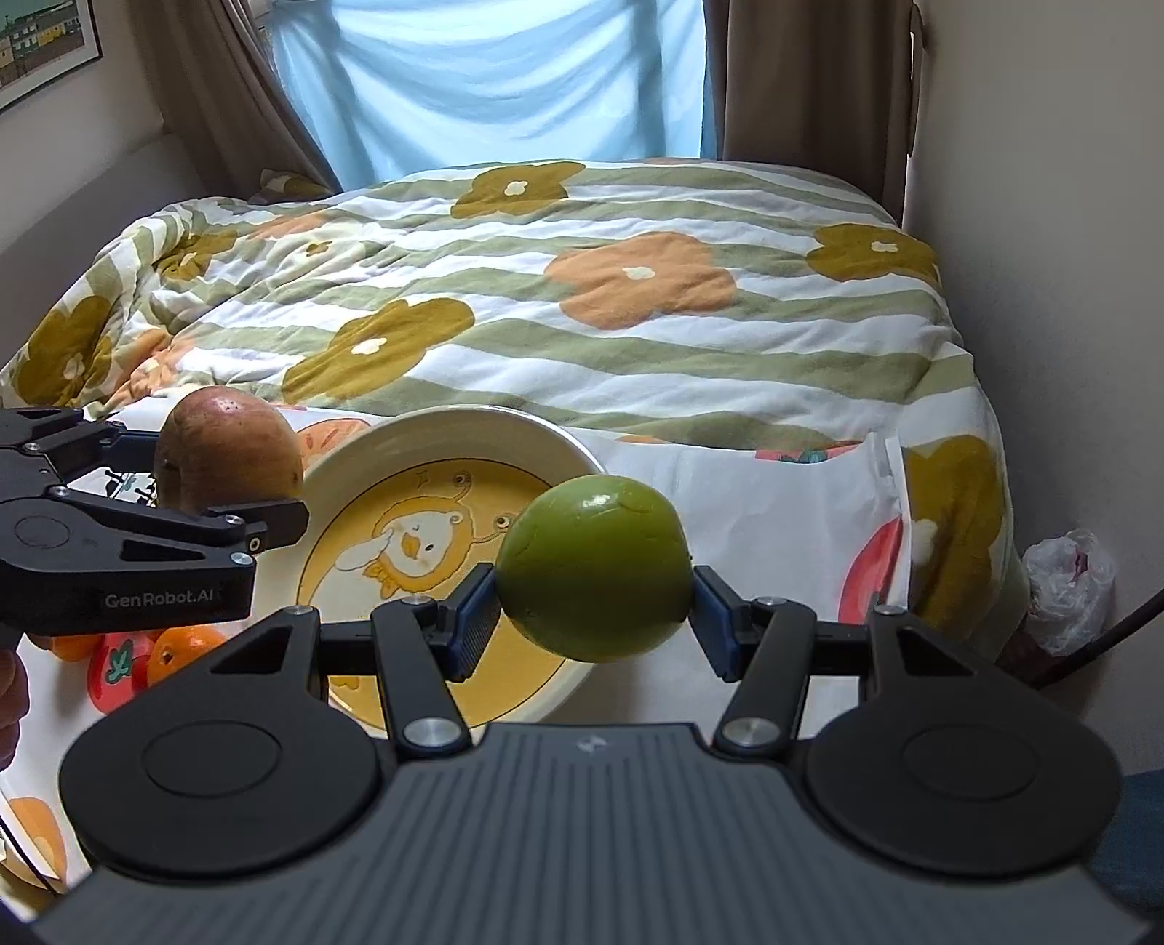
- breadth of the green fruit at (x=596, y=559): 47 mm
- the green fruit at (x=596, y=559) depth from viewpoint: 120 mm
